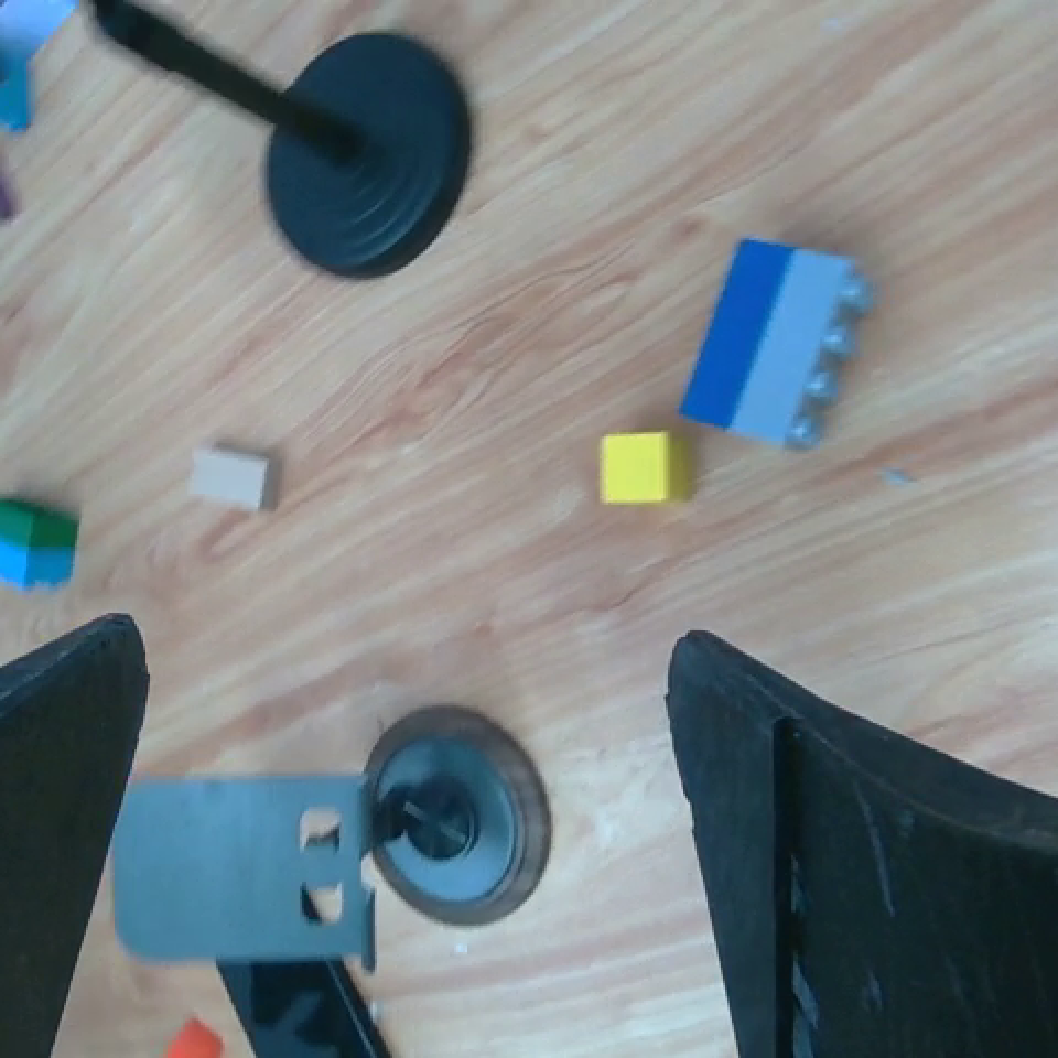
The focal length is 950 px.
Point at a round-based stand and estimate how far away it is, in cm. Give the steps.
Pixel: (459, 799)
Endpoints: (451, 707), (468, 924)
Span in the image = sqrt((468 - 451)**2 + (924 - 707)**2) = 218 px
Real span ~ 9.3 cm
Depth = focal length * real span / span in the image = 950 * 9.3 / 218 = 40.5 cm
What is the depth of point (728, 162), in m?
0.356
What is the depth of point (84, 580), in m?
0.549
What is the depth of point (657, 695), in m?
0.367
